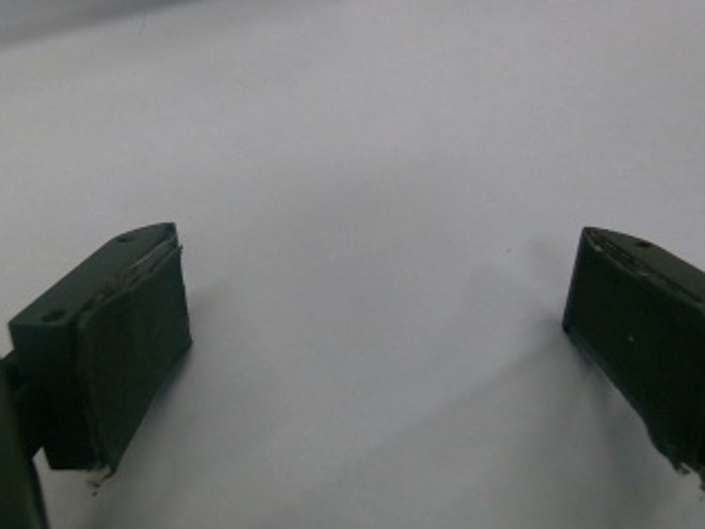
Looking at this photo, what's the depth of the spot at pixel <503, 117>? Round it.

14cm

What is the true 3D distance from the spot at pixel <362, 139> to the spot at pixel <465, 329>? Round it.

6cm

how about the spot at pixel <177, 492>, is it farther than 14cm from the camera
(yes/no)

no

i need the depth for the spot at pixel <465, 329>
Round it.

10cm

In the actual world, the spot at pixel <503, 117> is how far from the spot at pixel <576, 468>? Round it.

10cm

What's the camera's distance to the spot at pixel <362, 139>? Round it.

14cm

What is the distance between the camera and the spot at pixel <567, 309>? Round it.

10cm

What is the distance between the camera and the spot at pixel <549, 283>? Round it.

11cm

